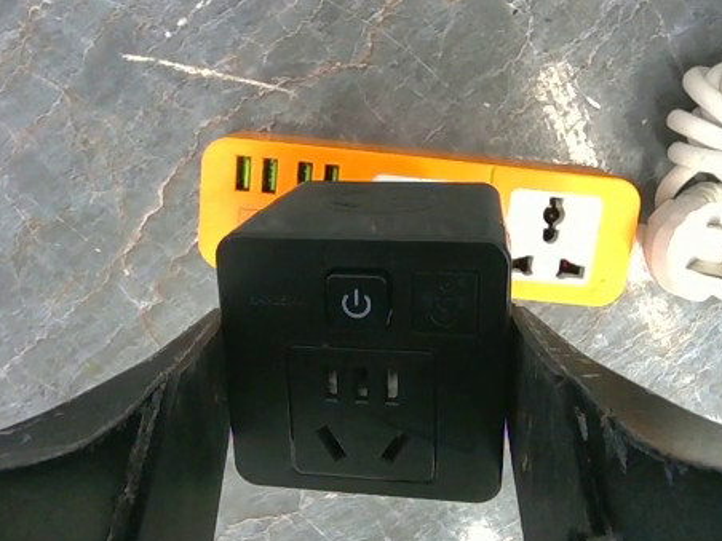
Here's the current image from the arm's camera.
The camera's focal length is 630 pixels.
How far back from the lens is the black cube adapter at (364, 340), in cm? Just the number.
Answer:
12.6
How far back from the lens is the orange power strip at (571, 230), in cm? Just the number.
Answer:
22.4
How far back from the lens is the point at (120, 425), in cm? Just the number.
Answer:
8.3
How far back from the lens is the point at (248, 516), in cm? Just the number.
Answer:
29.6
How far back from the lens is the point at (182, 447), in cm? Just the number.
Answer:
10.5
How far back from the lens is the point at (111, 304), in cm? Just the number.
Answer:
26.9
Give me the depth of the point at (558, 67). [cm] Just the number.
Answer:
23.8
